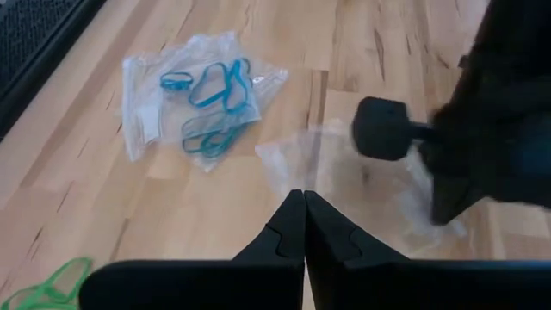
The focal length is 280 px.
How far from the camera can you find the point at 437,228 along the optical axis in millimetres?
263

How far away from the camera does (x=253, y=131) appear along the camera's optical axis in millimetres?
318

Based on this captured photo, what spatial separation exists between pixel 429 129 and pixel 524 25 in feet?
0.277

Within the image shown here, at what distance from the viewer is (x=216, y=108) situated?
0.328 meters

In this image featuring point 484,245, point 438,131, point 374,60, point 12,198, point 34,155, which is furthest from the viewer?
point 374,60

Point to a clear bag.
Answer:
(378, 186)

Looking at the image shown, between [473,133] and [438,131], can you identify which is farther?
[438,131]

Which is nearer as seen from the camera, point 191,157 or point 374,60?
point 191,157

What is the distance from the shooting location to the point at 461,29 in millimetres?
393

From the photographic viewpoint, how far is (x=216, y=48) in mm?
379

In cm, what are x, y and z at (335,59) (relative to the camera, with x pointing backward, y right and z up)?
(-36.8, 7.6, 12.9)

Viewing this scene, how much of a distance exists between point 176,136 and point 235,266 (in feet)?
0.991

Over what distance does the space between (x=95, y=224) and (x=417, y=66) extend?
414mm

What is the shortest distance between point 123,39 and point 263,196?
1.029 ft

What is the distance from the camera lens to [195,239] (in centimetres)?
26.1

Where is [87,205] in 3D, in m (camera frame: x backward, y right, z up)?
(-0.278, -0.192, -0.048)

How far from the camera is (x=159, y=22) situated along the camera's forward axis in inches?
16.12

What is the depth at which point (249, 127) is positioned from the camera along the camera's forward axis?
32.0 centimetres
